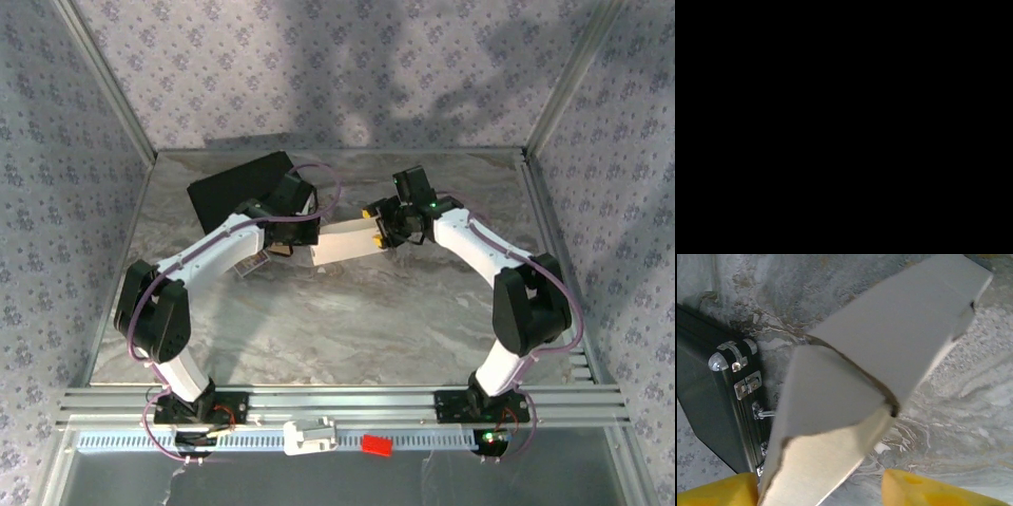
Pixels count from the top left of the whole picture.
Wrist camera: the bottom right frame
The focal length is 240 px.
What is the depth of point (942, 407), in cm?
18.8
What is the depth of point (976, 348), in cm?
15.1
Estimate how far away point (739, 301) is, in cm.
28.3
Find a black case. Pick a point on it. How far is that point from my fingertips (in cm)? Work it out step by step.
Where the fingertips would meet: pixel (820, 482), depth ≈ 9.3 cm
Black case: pixel (695, 392), depth ≈ 35.7 cm
Ahead = object depth − fingertip depth = 35.7 − 9.3 = 26.4 cm
Right of the fingertips ≈ -18.5 cm
Down from the fingertips ≈ -3.4 cm
Total distance = √(ahead² + right² + down²) = √(26.4² + (-18.5)² + (-3.4)²) = 32.4 cm
